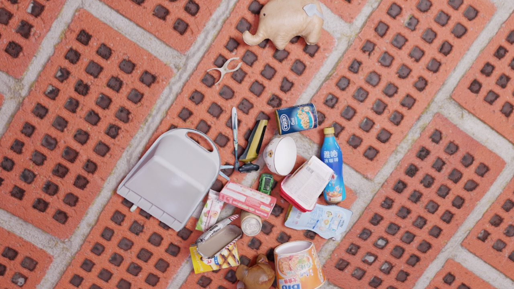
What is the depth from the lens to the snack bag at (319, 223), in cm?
111.7
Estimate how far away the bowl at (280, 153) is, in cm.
105.5
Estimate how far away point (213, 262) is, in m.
1.104
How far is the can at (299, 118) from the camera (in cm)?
104.5
